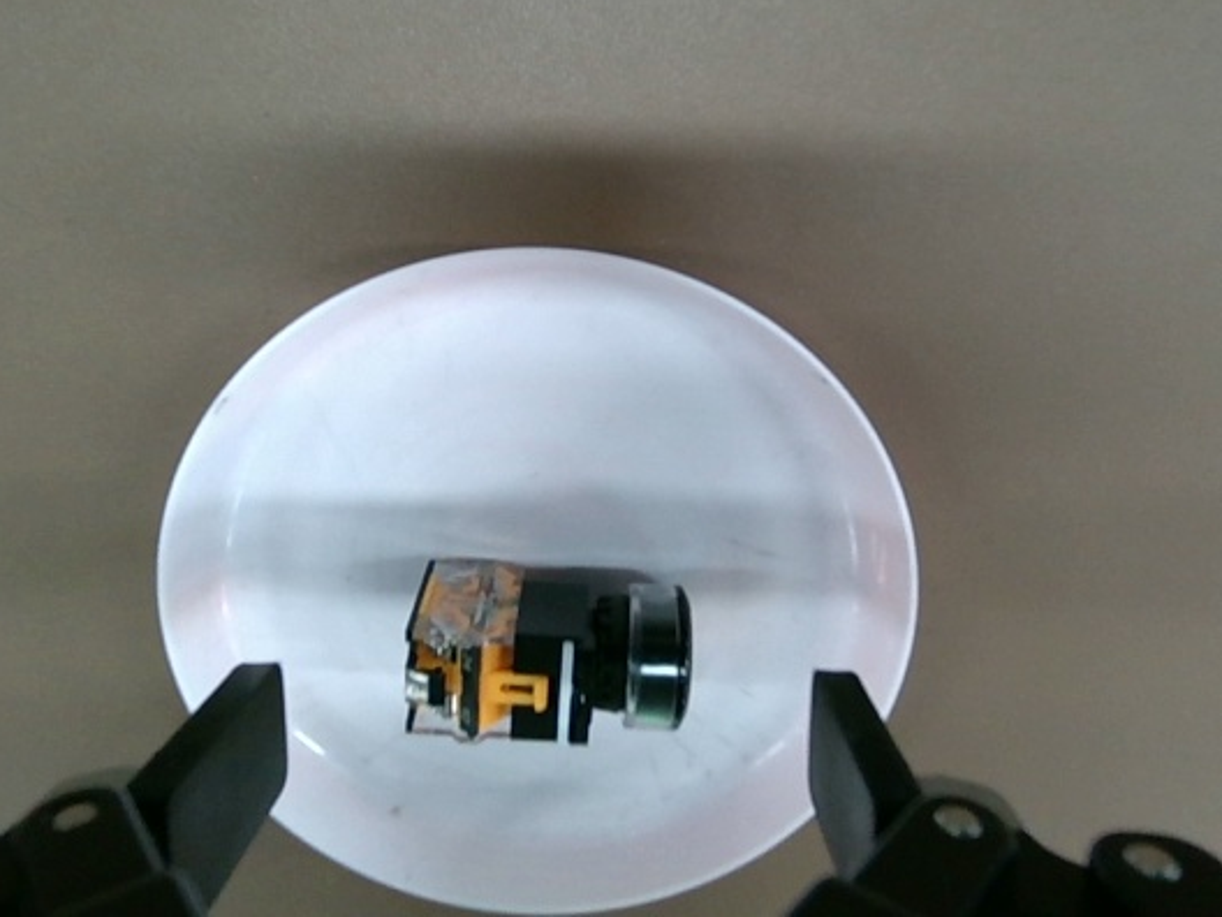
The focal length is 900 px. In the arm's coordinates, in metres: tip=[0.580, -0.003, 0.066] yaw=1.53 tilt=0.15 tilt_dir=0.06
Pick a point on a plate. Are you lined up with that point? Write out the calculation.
Plate: pixel (519, 406)
Where the gripper would land: (565, 527)
Offset right in the picture ≈ -0.010 m
Offset up in the picture ≈ 0.034 m
Picture right, in the arm's axes = (cos(yaw), sin(yaw)) = (cos(1.53), sin(1.53)) = (0.041, 0.999)
Picture up, in the arm's axes = (-sin(yaw), cos(yaw)) = (-0.999, 0.041)
Move = offset right · picture right + offset up · picture up = -0.010 · (0.041, 0.999) + 0.034 · (-0.999, 0.041) = (-0.034, -0.009) m
New position = tip + move = (0.580, -0.003) + (-0.034, -0.009) = (0.546, -0.012) m
Length of the move = √((-0.034)² + (-0.009)²) = 0.035 m
Lined up (within 0.02 m)? 0.035 ≥ 0.02, so no
